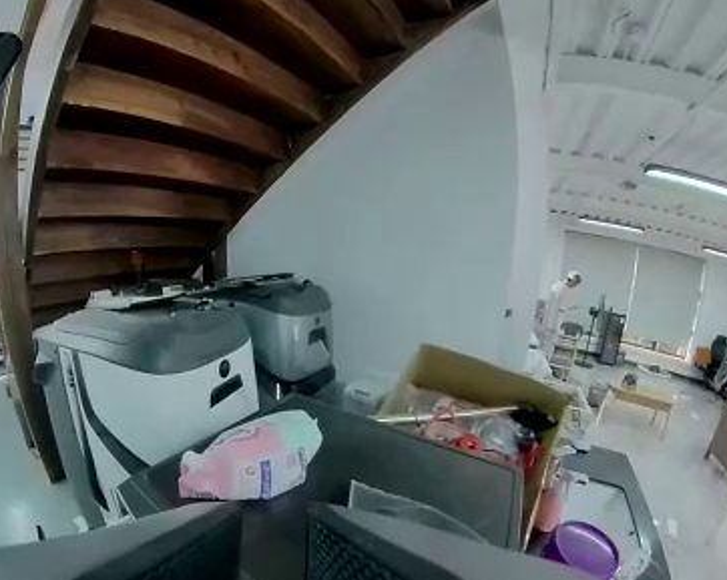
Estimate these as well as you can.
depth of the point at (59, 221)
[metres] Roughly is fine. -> 1.02
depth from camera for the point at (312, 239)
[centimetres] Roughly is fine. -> 169
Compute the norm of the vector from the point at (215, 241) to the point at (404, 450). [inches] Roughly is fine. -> 73
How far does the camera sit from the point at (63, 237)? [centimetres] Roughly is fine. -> 104
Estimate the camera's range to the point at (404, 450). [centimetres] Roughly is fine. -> 58
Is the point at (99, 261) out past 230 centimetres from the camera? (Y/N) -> N.
